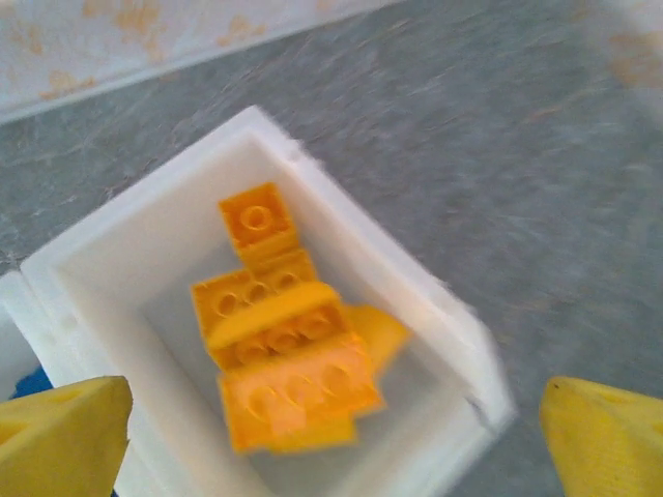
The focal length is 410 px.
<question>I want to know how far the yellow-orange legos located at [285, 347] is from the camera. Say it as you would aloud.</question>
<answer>One hundred eighty-six millimetres.</answer>
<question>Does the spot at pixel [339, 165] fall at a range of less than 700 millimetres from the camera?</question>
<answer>Yes.</answer>
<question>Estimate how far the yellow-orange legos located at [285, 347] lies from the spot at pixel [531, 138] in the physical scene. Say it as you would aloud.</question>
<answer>Two hundred sixteen millimetres.</answer>
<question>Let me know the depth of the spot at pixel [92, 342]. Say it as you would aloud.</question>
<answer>One hundred forty-nine millimetres.</answer>
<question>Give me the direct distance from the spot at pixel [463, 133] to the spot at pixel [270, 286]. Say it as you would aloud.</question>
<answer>One hundred sixty-nine millimetres.</answer>
